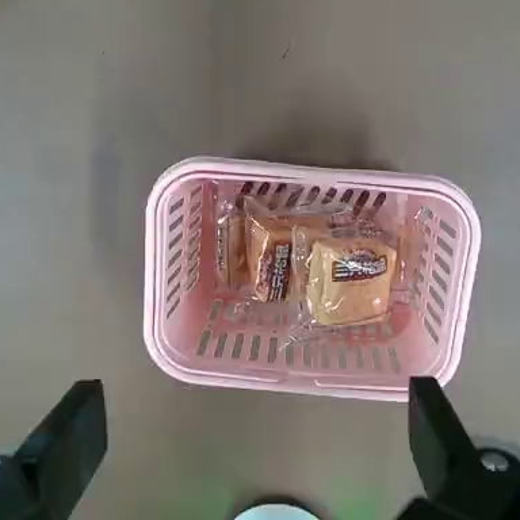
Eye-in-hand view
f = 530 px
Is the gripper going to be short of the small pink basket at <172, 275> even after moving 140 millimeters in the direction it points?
Yes.
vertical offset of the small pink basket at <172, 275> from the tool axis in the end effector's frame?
The up/down offset of the small pink basket at <172, 275> from the tool axis, in gripper coordinates, is 0.053 meters down.
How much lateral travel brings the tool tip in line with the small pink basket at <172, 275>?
For the small pink basket at <172, 275>: 0.099 meters left.
